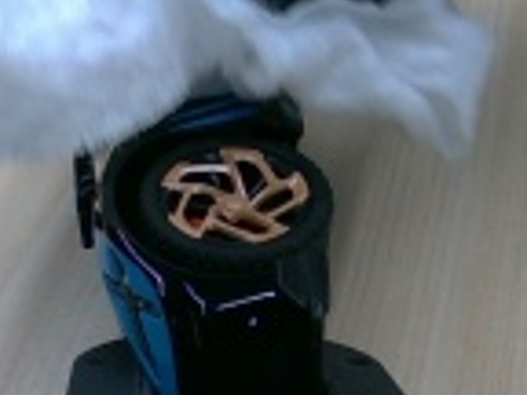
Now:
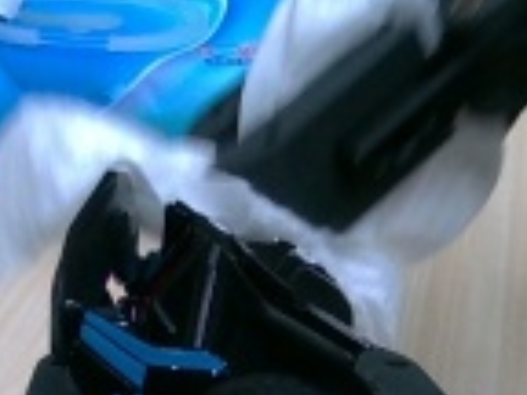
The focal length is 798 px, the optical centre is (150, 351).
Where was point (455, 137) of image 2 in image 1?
out of view
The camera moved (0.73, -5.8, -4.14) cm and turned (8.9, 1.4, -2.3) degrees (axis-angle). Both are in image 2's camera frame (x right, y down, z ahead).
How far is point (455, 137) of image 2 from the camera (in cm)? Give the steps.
Same point in image 1: out of view, so can't triangulate
Depth ~ 13.3 cm
